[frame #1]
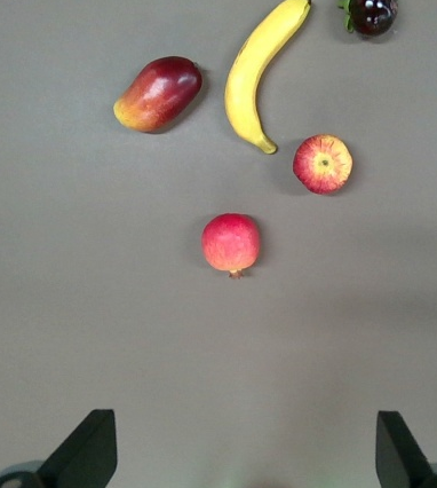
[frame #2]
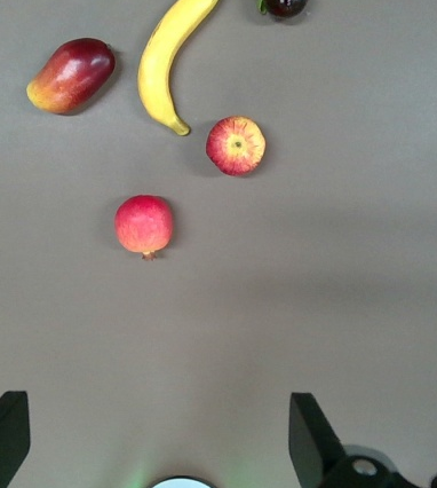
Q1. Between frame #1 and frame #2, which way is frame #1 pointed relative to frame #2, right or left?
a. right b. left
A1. b

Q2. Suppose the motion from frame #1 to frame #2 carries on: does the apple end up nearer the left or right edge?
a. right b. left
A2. b

